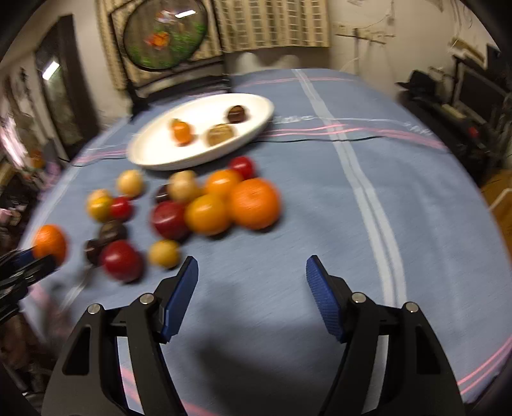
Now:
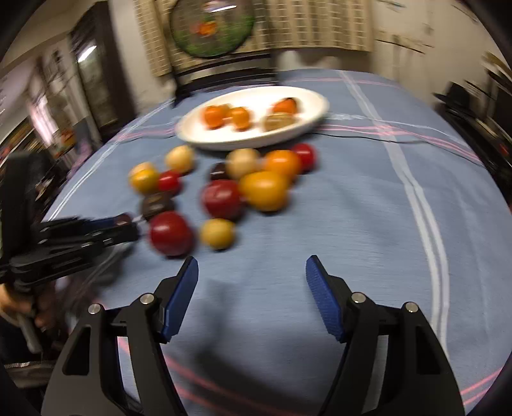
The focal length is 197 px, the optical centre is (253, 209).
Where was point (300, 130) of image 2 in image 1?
[244, 140]
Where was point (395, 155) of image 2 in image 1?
[345, 155]
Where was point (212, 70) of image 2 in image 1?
[170, 80]
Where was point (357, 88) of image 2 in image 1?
[310, 86]
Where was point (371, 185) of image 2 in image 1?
[317, 192]
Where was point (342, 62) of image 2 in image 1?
[300, 59]
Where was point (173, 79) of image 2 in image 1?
[129, 94]
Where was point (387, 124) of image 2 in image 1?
[339, 121]
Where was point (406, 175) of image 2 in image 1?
[357, 175]
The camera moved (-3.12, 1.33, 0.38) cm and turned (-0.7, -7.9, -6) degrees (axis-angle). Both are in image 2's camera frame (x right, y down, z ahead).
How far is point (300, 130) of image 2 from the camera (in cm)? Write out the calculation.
Same point in image 1: (244, 140)
Lens distortion: too large to triangulate
Depth by eye: about 23.6 cm
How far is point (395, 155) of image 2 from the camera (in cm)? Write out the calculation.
Same point in image 1: (345, 155)
Lens distortion: too large to triangulate
Depth by eye: about 20.3 cm
